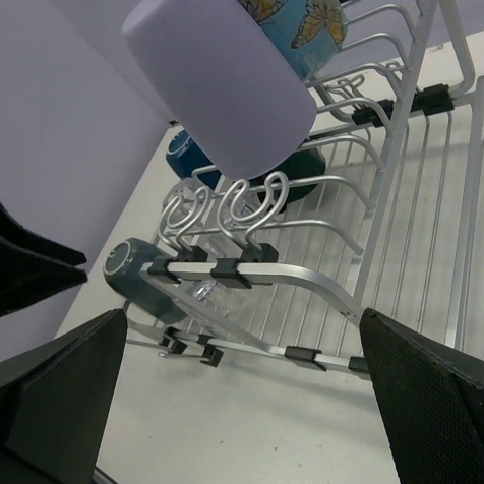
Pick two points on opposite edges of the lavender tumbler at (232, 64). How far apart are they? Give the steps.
Physical size ≈ 6.5 cm
Edges: (173, 112), (267, 37)
Size in the image = √((267 - 173)² + (112 - 37)²) = 120 px
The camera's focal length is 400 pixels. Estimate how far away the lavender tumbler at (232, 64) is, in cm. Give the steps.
Distance = focal length · physical size / size in the image = 400 · 6.5 / 120 = 21.7 cm
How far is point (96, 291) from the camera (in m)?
0.808
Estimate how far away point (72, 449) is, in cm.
8.9
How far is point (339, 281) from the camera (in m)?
0.468
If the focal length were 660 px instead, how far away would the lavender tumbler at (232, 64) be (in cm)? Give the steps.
Distance = focal length · physical size / size in the image = 660 · 6.5 / 120 = 35.8 cm
